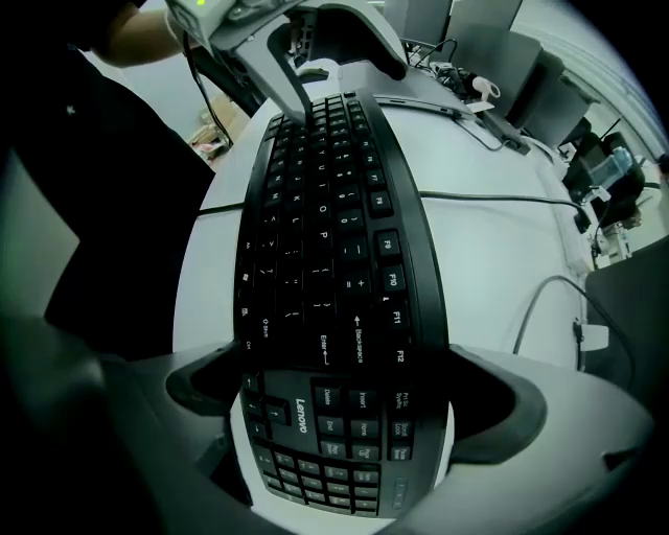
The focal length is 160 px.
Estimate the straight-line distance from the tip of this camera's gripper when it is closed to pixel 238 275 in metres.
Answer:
0.087

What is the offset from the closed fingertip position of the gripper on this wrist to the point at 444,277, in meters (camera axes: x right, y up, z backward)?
(0.101, 0.044, -0.014)

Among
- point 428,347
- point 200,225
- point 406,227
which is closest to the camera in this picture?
point 428,347

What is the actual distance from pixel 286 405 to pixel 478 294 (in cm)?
18.2

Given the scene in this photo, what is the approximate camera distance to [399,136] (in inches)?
6.87

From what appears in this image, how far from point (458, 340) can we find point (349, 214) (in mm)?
135

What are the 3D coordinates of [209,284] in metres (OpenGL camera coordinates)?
(-0.130, -0.018, -0.136)

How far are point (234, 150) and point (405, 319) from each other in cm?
33.1

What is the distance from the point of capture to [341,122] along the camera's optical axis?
0.453 ft

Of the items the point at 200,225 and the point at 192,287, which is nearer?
the point at 192,287

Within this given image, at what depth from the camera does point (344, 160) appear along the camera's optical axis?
123mm

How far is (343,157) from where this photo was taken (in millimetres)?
124

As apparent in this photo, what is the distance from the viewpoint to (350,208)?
0.112m

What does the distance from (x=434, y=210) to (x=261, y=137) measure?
28.2 cm

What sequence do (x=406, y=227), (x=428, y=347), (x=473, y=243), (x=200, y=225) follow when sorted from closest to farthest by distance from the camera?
(x=428, y=347)
(x=406, y=227)
(x=473, y=243)
(x=200, y=225)

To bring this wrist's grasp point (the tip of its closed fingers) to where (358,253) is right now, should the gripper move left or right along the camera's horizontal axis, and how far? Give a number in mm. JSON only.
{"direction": "right", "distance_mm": 21}

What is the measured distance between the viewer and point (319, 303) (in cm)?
10.2

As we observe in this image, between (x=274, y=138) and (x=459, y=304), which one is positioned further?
(x=274, y=138)

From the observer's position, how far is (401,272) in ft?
0.320

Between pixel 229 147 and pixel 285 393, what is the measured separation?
35.5 cm

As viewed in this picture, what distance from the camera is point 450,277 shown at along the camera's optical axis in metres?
0.120

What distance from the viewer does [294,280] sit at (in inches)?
4.23

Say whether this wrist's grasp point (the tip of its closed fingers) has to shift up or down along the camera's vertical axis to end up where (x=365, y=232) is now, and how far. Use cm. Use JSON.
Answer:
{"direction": "up", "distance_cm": 7.7}

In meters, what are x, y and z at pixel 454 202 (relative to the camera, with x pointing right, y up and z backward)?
(0.127, 0.070, -0.140)

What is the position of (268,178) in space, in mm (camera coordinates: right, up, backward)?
(-65, 86, -132)

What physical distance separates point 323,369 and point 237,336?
0.234ft

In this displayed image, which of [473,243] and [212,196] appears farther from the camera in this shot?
[212,196]
